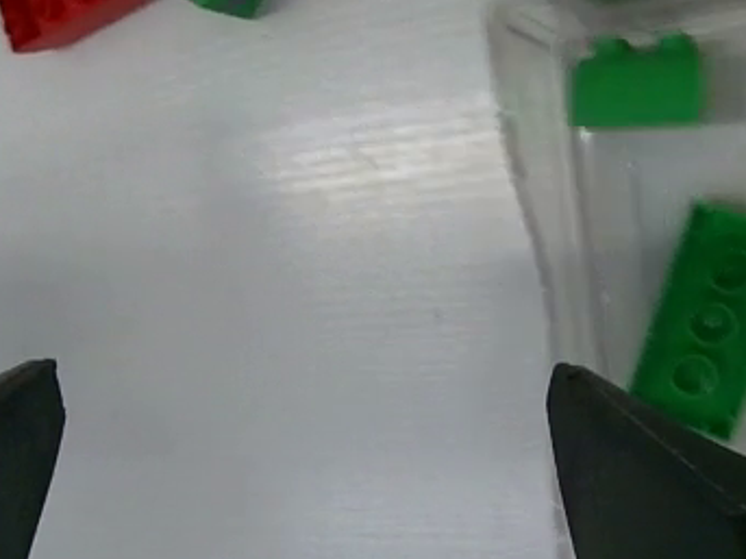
**Question:** By how much, and which way, is the green lego at 738,259 off to the side of the gripper? Reply in plain English.
**Answer:** Close to 4.5 inches to the right.

**Question:** find the forward offset of the green lego at 738,259 from the fingertips along the gripper's axis
Reply in plain English.
**Answer:** Looks like 2.8 inches.

